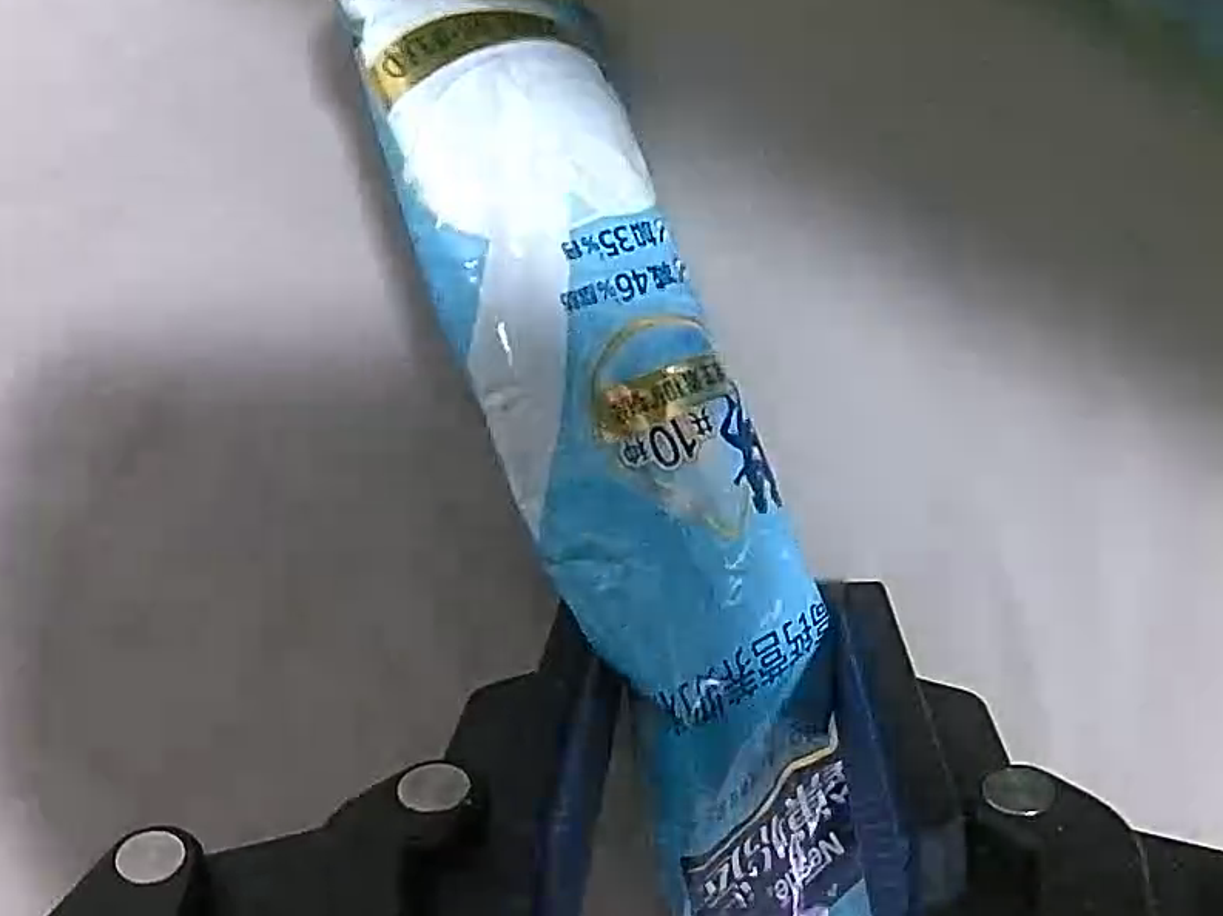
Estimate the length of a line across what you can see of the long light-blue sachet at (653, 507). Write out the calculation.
Actual size ≈ 2.9 cm
Edges: (536, 552), (768, 464)
Apparent size = √((768 - 536)² + (552 - 464)²) = 248 px
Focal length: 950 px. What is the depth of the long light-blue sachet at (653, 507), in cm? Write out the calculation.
Distance from the camera = focal length × actual size / apparent size = 950 × 2.9 / 248 = 11.1 cm
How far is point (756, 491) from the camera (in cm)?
10.9
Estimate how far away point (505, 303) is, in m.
0.11
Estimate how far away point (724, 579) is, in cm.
10.3
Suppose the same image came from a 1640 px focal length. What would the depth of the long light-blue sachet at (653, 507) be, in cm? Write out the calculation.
Distance from the camera = focal length × actual size / apparent size = 1640 × 2.9 / 248 = 19.2 cm
